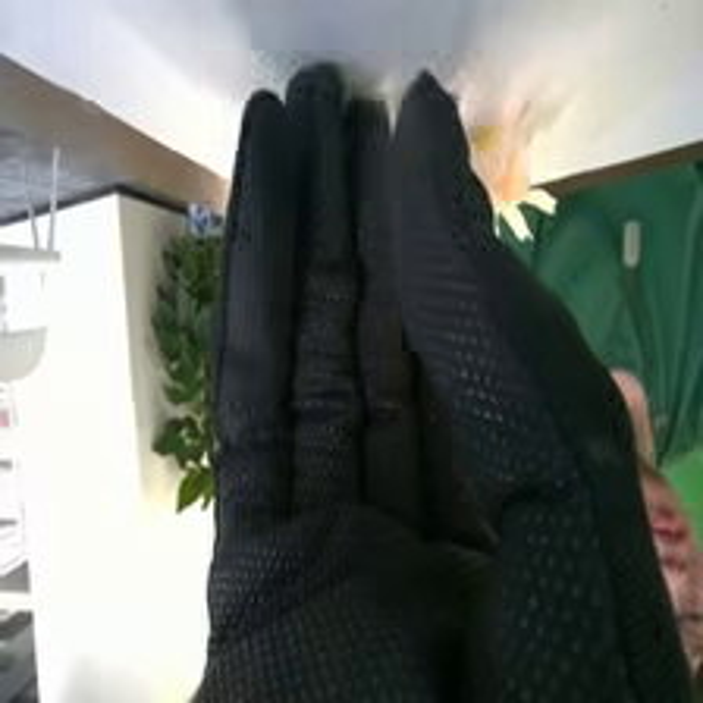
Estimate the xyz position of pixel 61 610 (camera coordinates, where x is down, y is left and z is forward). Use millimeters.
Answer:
(1037, 2069, 2475)

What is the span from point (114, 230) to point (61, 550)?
1.32 meters

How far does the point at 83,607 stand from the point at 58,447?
653mm

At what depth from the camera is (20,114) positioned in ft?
0.35

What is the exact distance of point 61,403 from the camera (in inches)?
94.10

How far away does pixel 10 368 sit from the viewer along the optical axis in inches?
81.92

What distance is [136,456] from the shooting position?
7.706 feet

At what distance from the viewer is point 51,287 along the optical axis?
2357 mm

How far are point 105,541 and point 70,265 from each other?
1.08m

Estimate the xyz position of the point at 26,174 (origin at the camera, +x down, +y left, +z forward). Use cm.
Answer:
(-53.9, 179.8, 192.7)

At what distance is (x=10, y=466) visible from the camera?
2.45 metres

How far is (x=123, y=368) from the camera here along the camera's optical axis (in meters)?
2.34

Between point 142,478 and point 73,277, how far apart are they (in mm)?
883

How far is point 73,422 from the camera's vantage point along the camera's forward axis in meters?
2.39

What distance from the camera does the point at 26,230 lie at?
90.64 inches

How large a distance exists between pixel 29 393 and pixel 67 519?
546 mm

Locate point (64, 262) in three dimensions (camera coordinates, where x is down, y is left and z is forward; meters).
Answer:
(-0.327, 1.941, 2.345)

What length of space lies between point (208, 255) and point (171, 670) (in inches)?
66.33
